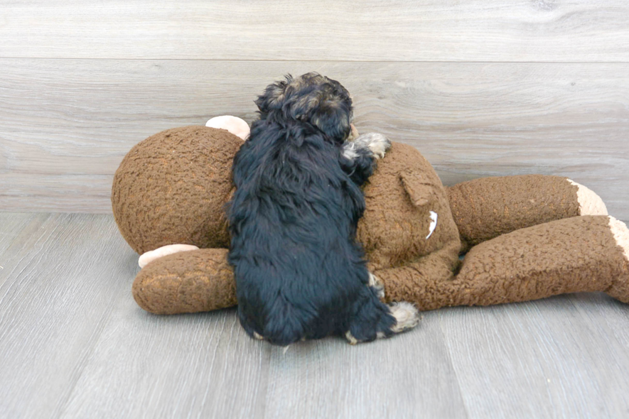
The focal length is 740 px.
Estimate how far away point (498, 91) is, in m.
0.99
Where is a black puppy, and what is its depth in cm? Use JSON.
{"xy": [305, 220], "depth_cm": 77.7}
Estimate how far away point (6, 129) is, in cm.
105.9
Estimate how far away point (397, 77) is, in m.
0.99
